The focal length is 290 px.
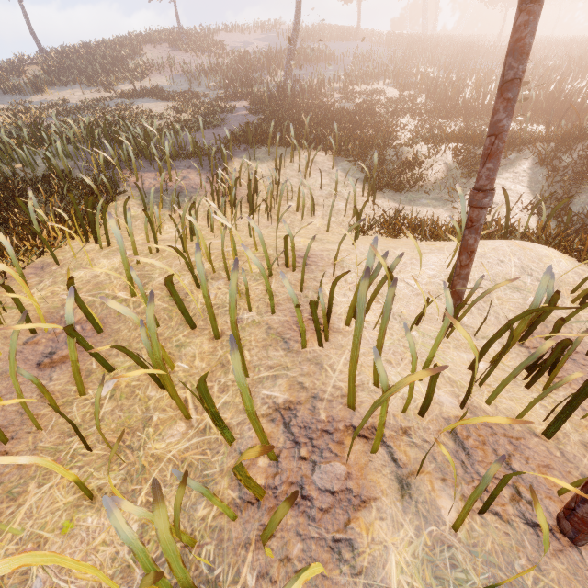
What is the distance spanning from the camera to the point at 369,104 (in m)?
15.8

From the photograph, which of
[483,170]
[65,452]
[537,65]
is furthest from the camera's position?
[537,65]

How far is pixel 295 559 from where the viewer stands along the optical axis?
161 cm

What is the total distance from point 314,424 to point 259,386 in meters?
0.65

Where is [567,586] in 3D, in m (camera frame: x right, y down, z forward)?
(1.44, 1.54, 1.54)

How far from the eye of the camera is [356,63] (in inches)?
962

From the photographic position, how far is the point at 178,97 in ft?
65.9

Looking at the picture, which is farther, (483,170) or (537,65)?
(537,65)

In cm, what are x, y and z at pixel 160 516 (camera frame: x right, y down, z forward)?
(-50, 83, 110)

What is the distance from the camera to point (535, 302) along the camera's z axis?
272 centimetres

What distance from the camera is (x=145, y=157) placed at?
9688mm

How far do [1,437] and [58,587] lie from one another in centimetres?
133

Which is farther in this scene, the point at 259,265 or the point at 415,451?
the point at 259,265

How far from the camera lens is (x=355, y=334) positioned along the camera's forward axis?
202 cm

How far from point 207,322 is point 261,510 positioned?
2.06 metres

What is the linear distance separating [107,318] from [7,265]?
2.19 meters

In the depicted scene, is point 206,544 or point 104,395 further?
point 104,395

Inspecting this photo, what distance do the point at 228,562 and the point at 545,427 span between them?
2.68m

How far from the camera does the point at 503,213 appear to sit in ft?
23.7

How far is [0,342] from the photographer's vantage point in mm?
3244

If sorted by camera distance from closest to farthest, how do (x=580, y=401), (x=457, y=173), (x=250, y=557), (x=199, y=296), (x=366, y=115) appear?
(x=250, y=557)
(x=580, y=401)
(x=199, y=296)
(x=457, y=173)
(x=366, y=115)

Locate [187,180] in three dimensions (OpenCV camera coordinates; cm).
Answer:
(-314, -336, 870)

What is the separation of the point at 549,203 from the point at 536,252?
4462 millimetres
